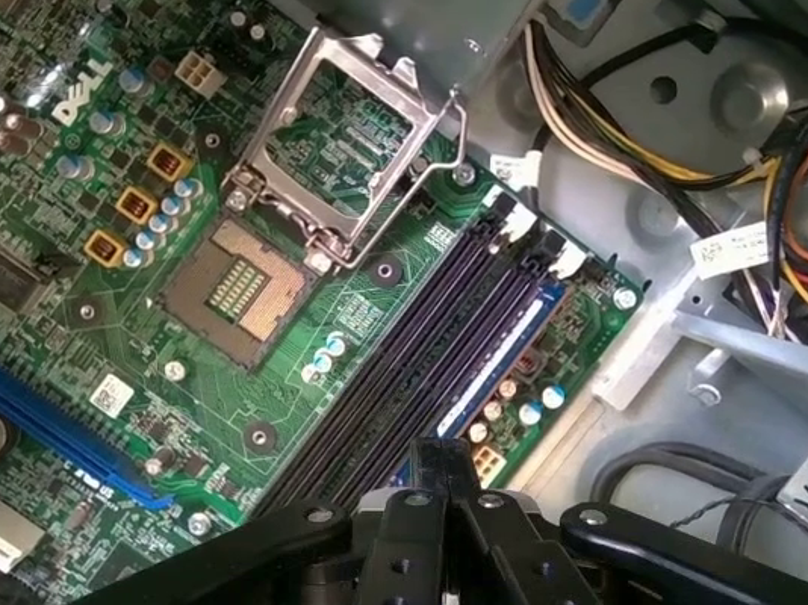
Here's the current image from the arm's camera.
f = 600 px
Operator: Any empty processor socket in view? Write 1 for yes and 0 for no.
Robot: 1
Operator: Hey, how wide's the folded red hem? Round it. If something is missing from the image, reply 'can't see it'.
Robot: can't see it
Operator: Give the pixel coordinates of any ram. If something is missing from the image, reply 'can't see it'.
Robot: [497, 359]
